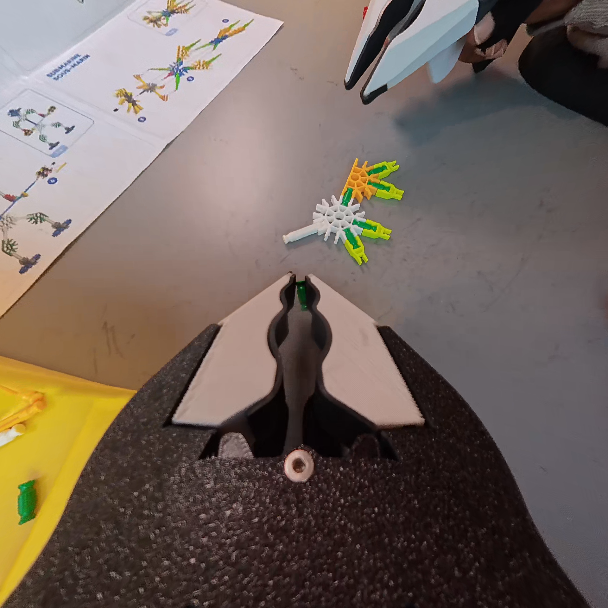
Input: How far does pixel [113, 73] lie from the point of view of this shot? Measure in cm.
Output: 23.0
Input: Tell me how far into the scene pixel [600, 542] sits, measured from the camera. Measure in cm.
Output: 13.0
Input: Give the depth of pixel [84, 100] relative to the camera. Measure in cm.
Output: 21.8
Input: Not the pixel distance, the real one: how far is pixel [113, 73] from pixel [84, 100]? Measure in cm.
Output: 3.9
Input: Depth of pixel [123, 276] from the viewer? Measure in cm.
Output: 17.2
